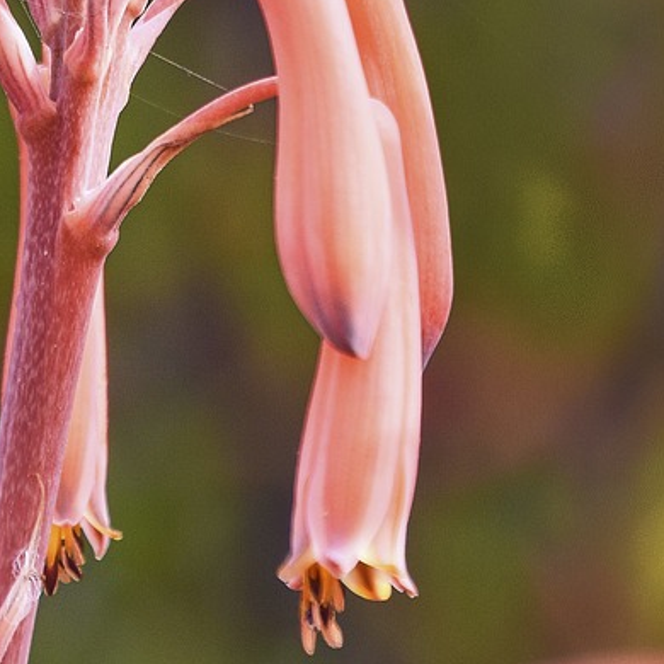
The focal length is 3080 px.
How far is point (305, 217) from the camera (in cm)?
19.3
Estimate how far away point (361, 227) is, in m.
0.193
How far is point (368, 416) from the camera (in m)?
0.205
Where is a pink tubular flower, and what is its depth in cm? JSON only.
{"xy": [363, 450], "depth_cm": 20.5}
